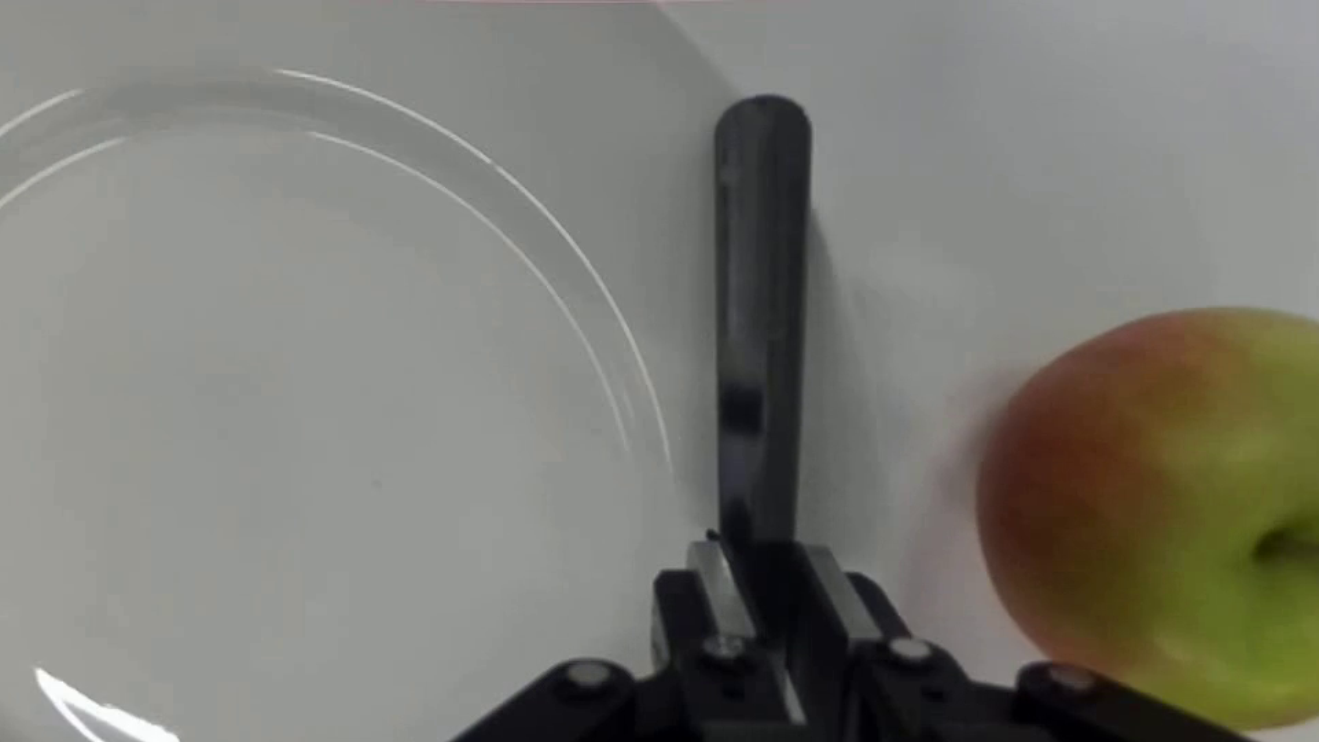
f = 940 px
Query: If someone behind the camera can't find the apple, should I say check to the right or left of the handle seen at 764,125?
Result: right
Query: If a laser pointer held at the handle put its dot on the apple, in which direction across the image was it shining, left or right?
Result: right
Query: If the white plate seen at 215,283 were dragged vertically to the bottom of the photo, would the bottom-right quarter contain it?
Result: no
